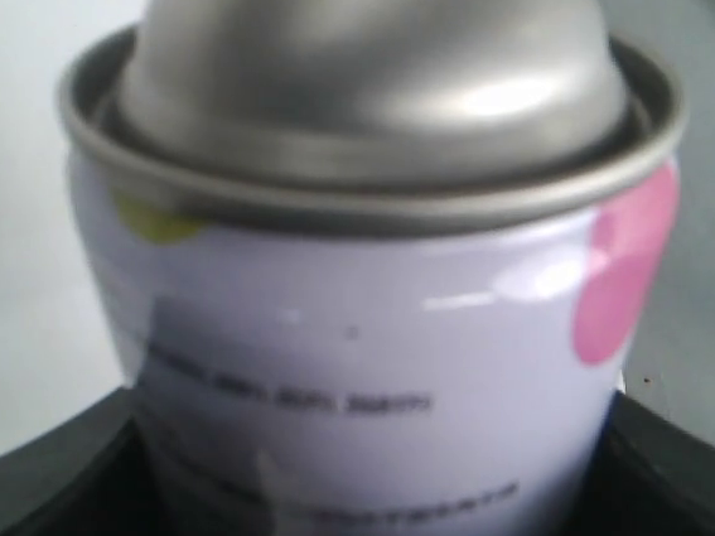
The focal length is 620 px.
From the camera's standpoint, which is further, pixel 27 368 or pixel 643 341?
pixel 643 341

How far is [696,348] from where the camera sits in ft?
2.377

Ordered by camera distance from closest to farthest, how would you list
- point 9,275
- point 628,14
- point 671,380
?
point 9,275 < point 628,14 < point 671,380

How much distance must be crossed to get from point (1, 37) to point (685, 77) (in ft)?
2.051

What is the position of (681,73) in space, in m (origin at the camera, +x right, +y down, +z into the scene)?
(0.325, -0.195, 0.621)

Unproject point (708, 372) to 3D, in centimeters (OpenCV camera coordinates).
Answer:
(40.3, 12.0, 72.6)

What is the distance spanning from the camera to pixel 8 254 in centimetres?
19.2

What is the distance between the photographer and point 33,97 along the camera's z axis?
19.8cm

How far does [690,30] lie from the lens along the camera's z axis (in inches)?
23.70

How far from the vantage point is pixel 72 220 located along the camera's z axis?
0.673ft

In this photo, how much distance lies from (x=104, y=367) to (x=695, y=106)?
627 mm

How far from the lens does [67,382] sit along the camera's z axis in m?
0.203

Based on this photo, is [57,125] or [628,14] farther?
[628,14]

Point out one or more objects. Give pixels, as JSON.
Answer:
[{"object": "spray can", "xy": [372, 346]}]

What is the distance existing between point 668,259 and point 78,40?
26.40 inches

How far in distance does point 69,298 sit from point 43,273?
0.012 metres

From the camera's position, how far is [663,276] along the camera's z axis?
717 millimetres

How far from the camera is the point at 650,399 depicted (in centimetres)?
78.5
